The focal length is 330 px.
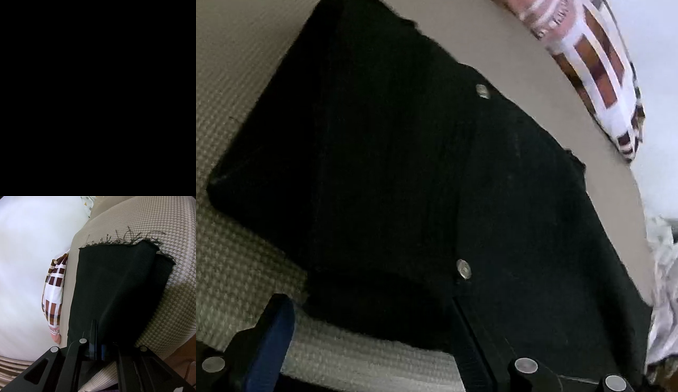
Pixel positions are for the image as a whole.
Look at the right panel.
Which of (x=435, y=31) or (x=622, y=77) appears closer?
(x=435, y=31)

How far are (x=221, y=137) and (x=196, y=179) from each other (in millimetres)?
24

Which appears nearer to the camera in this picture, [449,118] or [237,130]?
[237,130]

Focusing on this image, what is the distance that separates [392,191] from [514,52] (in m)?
0.347

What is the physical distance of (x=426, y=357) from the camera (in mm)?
162

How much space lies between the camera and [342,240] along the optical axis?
113 millimetres

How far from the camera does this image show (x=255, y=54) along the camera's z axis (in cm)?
14.3

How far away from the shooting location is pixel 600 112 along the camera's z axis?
1.911 ft

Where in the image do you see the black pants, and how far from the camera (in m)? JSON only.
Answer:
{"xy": [420, 175], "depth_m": 0.149}

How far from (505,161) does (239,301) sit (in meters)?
0.169

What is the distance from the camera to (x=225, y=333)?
101 mm

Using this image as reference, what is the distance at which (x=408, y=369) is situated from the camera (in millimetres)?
156

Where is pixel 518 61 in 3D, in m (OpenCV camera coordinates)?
(0.113, -0.173, 0.393)

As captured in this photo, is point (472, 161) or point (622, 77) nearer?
point (472, 161)

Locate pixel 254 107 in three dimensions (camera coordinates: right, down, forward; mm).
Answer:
(-81, -43, 128)

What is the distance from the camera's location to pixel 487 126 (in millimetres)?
198

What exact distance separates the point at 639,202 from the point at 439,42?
31.72 inches

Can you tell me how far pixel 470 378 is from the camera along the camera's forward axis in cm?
8.7
